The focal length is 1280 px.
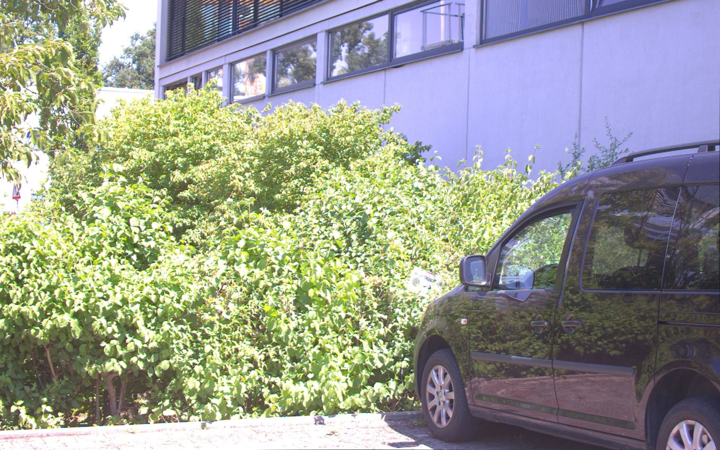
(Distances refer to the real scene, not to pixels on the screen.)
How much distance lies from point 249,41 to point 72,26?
1581 centimetres

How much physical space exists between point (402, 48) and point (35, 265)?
1328 cm

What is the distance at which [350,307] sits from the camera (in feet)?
30.8

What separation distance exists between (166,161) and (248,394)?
13.7m

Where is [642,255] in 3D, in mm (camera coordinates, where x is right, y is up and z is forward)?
(1466, -177, 6604)

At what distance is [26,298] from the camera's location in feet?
26.9

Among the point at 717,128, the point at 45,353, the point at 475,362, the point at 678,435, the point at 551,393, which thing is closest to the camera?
the point at 678,435

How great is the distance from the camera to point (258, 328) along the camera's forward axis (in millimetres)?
9270

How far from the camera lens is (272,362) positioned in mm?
9267

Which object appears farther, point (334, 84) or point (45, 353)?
point (334, 84)

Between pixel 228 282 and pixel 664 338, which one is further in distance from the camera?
pixel 228 282

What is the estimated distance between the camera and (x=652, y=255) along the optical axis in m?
6.57

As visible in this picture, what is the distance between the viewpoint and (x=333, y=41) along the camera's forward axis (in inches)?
923

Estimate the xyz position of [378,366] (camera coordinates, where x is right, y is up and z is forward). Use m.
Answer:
(0.15, -1.05, 9.36)

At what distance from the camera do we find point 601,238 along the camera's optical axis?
22.9ft

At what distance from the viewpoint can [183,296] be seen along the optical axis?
8.76 m

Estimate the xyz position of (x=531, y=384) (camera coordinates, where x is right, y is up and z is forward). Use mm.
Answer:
(1021, -954, 7537)

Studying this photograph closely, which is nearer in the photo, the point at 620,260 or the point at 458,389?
the point at 620,260

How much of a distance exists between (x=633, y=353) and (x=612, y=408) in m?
0.35

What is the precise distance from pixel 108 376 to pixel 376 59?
52.0 feet

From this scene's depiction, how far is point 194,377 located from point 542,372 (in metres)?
2.64

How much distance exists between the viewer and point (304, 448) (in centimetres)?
832

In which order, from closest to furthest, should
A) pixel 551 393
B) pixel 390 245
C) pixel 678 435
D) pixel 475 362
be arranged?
pixel 678 435, pixel 551 393, pixel 475 362, pixel 390 245
